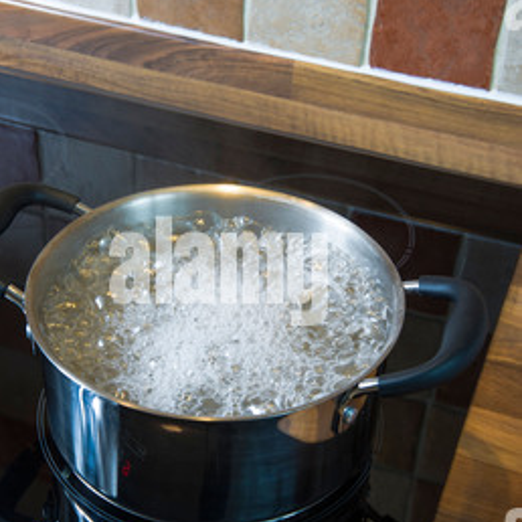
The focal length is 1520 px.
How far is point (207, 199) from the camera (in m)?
1.117
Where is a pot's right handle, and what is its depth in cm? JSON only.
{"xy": [452, 342], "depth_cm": 93.7}
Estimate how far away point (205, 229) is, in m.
1.122
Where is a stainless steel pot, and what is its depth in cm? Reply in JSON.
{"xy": [197, 444], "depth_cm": 89.8}
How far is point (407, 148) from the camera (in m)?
1.285
